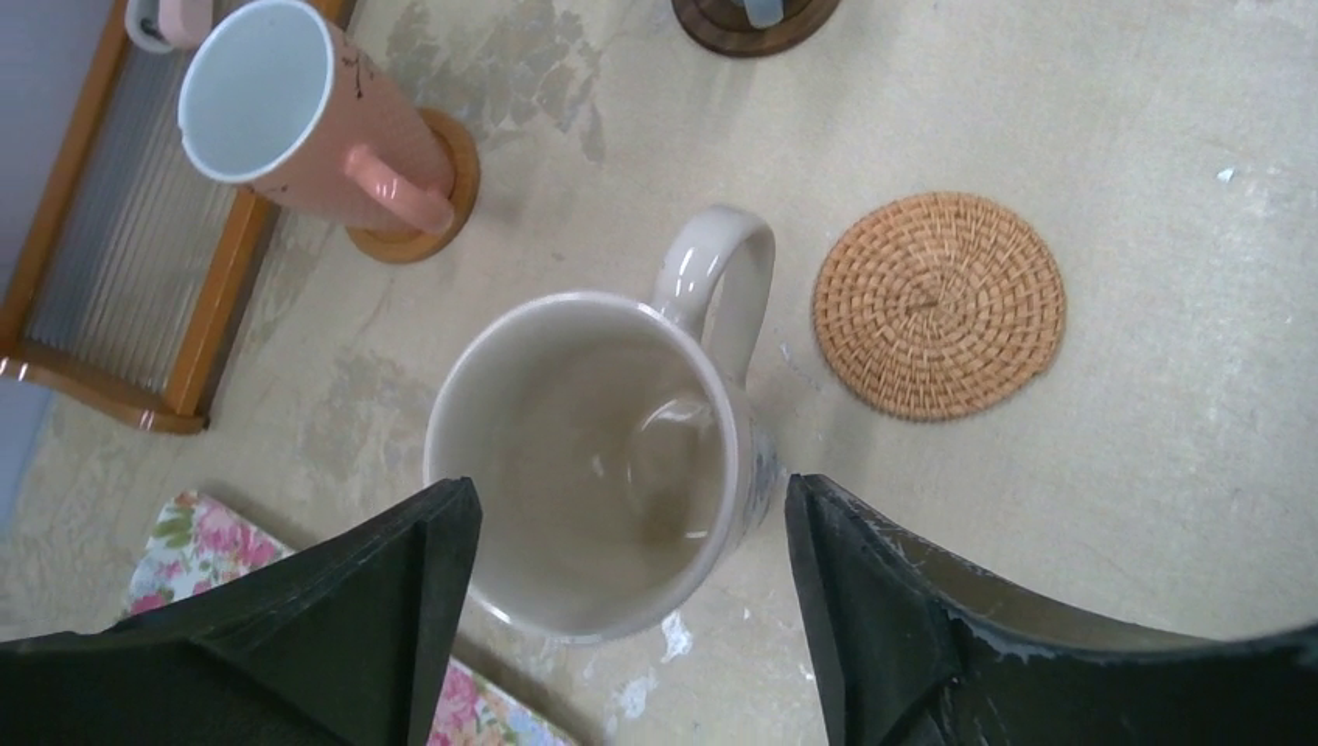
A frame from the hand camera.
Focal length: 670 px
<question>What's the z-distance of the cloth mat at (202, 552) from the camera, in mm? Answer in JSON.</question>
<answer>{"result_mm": 384}</answer>
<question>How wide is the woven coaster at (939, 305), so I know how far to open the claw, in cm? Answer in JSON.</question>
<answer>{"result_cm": 10.1}</answer>
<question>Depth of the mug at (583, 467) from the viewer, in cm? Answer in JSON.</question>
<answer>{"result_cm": 26.6}</answer>
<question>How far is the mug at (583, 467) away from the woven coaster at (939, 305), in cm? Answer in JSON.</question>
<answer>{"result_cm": 16.2}</answer>
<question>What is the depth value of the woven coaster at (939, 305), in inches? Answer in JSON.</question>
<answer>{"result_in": 11.0}</answer>
